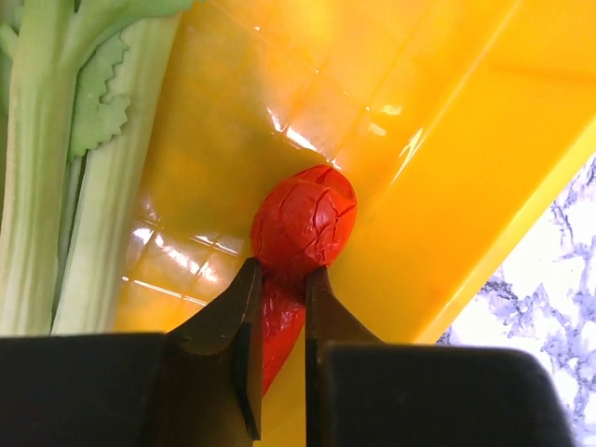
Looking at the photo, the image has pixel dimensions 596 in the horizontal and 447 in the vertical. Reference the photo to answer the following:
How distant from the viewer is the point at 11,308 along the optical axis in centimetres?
11.4

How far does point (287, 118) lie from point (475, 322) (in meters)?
0.186

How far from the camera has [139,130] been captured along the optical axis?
112 millimetres

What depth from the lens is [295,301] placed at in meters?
0.143

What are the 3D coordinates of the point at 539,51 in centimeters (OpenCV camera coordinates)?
(8.6, -6.3, 12.9)

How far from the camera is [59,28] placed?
3.66 inches

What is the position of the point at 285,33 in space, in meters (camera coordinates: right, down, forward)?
(-0.005, -0.068, 0.128)

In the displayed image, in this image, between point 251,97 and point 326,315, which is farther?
point 251,97

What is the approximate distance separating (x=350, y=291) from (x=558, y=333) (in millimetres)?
215

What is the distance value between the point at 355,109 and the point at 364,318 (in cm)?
8.5

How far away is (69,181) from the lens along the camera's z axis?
0.369 ft

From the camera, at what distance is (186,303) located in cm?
16.6

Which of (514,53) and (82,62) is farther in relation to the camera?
(514,53)

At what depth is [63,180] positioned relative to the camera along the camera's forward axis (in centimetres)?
11.1

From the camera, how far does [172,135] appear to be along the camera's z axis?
0.433 feet

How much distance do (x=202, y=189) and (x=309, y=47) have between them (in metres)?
0.067

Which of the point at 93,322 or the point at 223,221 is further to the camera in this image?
the point at 223,221

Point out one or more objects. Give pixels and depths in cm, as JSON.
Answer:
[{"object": "green-white leek", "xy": [55, 205], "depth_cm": 10.9}, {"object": "red toy pepper", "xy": [304, 222], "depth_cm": 12.7}, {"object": "yellow tray", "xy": [447, 159], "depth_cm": 14.5}]
